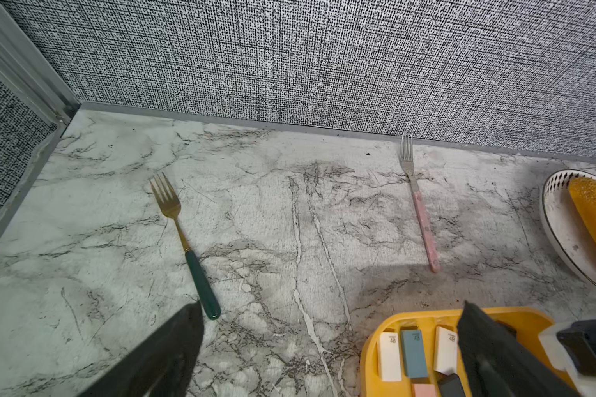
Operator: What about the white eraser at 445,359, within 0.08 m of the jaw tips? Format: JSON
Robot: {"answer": true}
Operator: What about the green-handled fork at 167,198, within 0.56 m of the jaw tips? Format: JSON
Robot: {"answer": true}
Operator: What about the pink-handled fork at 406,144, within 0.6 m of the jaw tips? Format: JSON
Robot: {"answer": true}
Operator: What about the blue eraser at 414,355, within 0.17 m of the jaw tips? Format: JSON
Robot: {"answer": false}
